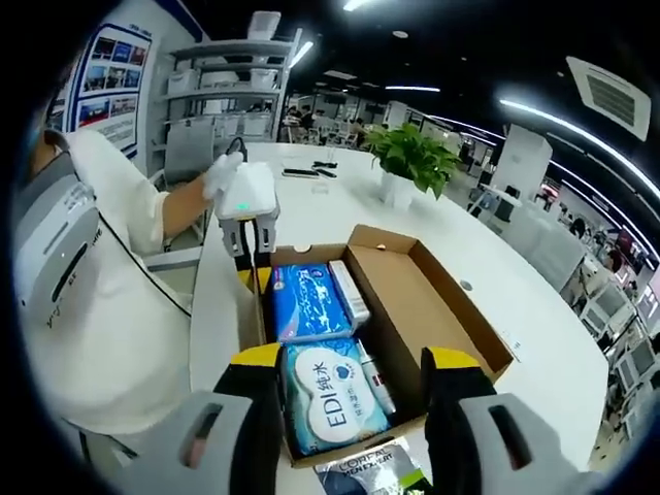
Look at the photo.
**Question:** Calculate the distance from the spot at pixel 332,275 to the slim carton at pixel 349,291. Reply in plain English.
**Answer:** Straight-line distance, the spot at pixel 332,275 to the slim carton at pixel 349,291: 5 cm.

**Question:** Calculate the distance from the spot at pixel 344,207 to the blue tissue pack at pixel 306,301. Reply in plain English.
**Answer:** Straight-line distance, the spot at pixel 344,207 to the blue tissue pack at pixel 306,301: 48 cm.

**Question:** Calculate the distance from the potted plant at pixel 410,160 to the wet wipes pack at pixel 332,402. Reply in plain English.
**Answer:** Straight-line distance, the potted plant at pixel 410,160 to the wet wipes pack at pixel 332,402: 74 cm.

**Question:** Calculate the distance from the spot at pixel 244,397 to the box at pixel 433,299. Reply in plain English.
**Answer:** Straight-line distance, the spot at pixel 244,397 to the box at pixel 433,299: 35 cm.

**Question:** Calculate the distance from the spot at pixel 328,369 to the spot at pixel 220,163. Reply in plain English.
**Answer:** Straight-line distance, the spot at pixel 328,369 to the spot at pixel 220,163: 26 cm.

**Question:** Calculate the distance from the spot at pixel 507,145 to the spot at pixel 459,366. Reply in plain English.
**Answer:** Straight-line distance, the spot at pixel 507,145 to the spot at pixel 459,366: 598 cm.

